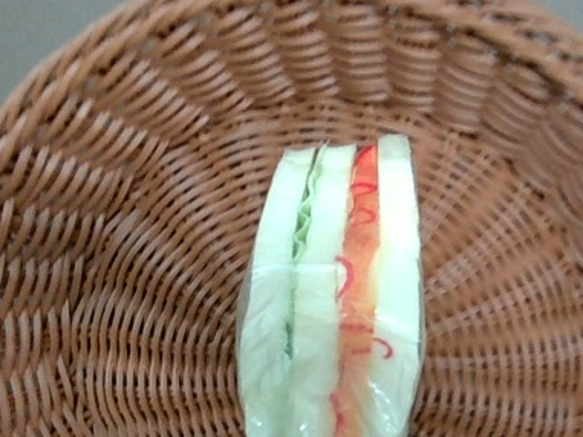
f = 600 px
Question: What's the camera depth reading for point 478,356? Tell me briefly.
Answer: I'd estimate 22.7 centimetres.

Question: Locate a sandwich with one point.
Answer: 332,352

